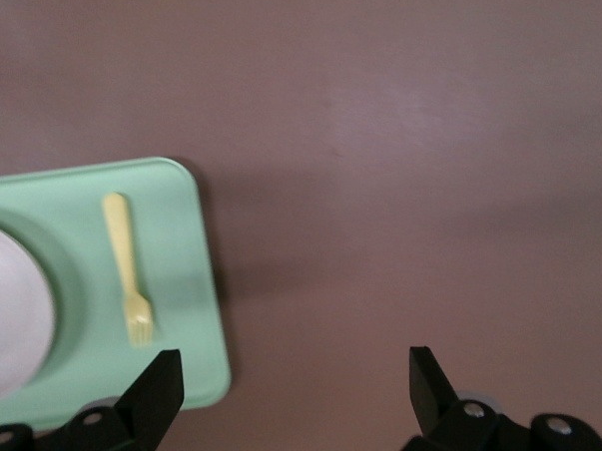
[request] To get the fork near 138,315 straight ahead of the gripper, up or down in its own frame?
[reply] Down.
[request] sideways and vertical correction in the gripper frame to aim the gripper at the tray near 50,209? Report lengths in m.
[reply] 0.257 m to the left, then 0.038 m up.
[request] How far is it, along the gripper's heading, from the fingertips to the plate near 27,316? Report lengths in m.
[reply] Around 0.227 m.
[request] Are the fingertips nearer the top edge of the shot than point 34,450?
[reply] Yes.
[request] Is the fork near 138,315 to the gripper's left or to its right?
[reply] Left.
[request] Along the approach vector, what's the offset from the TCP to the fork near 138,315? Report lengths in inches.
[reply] Around 9.0 in.
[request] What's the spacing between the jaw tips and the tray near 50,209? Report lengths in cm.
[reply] Around 34.4 cm.
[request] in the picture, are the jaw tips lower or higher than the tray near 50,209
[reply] Lower.
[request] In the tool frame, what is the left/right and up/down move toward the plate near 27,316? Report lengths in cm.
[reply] 29.1 cm to the left, then 7.4 cm down.
